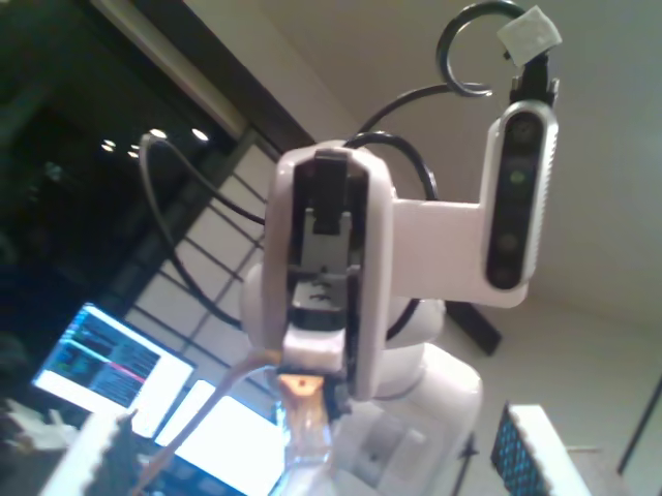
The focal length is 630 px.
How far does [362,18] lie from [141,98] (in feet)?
4.346

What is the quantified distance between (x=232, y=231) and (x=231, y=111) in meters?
0.709

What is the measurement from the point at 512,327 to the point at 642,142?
1.775m

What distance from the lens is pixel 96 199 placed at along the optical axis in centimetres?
331.4

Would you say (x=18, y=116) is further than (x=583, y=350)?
No

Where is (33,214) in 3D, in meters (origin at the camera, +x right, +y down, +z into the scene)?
(-1.491, -0.192, 3.178)

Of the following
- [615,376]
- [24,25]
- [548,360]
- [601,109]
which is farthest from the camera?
[548,360]

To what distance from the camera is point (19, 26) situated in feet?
10.102

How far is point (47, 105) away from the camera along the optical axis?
318.3 centimetres

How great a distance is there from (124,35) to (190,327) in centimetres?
160.1

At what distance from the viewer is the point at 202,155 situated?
355.7 cm

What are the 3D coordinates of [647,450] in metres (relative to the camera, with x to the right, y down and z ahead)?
(1.472, 0.923, 2.974)

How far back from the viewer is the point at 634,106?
2.344 meters

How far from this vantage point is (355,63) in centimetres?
310.5

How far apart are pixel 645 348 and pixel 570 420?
1.826 ft

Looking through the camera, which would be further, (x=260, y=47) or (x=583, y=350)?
(x=583, y=350)

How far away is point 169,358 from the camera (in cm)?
135.9

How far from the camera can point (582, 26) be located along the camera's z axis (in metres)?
2.170

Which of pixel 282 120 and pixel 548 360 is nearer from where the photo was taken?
pixel 282 120

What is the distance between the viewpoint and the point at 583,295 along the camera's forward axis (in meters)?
3.678

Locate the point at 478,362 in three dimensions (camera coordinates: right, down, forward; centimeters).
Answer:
(91.9, 68.8, 397.9)

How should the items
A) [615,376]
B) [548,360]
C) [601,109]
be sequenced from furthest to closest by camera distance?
[548,360] > [615,376] > [601,109]

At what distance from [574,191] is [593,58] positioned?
818 mm
